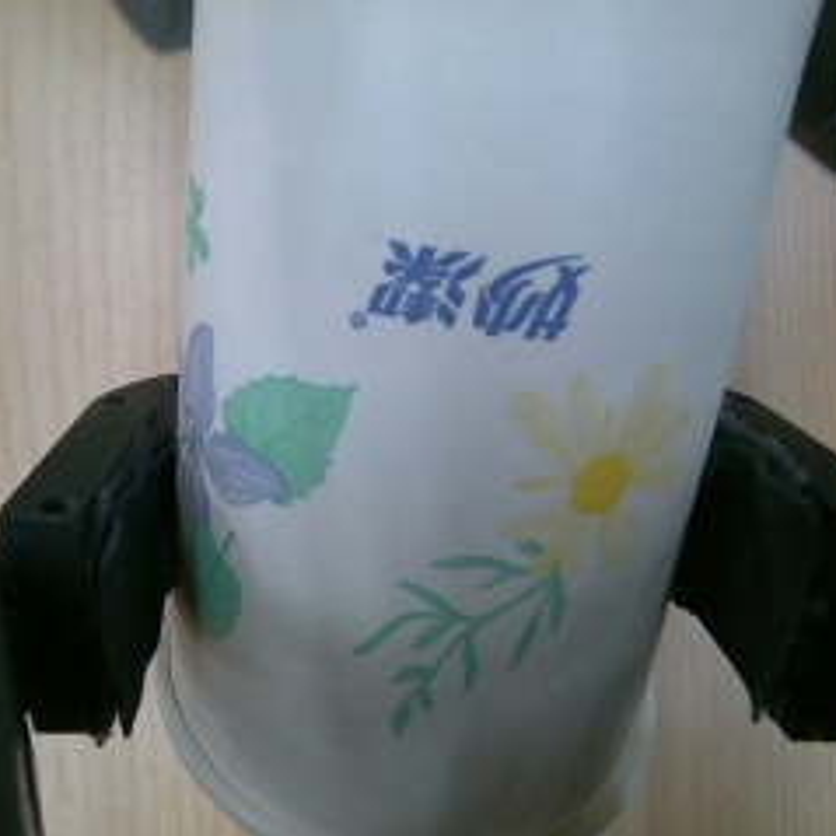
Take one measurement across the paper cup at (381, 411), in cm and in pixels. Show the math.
True size ≈ 5.4 cm
Opposite edges: (178, 401), (713, 428)
Size in the image = √((713 - 178)² + (428 - 401)²) = 536 px
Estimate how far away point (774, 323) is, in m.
0.173
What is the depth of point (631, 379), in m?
0.067
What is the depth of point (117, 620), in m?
0.077
